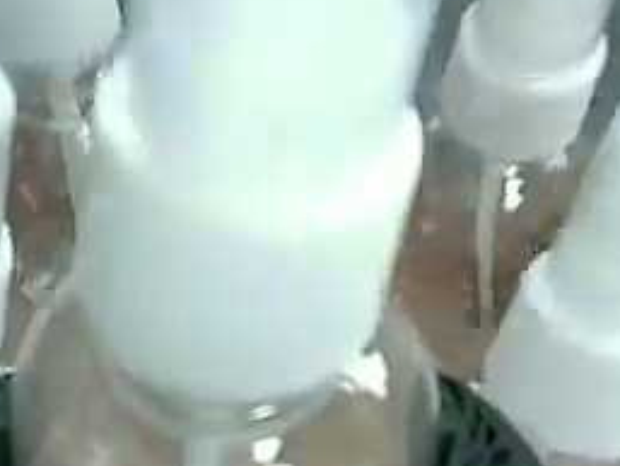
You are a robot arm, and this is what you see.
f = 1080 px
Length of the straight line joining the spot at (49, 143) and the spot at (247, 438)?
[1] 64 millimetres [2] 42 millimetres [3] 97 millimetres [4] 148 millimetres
[3] 97 millimetres
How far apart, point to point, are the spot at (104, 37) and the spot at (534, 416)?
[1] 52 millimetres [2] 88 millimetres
[2] 88 millimetres
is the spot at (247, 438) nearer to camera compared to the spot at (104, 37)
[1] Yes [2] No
[1] Yes
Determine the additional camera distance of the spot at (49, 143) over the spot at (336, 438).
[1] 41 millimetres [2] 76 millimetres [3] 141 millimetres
[2] 76 millimetres
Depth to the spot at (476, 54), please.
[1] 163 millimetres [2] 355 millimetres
[1] 163 millimetres
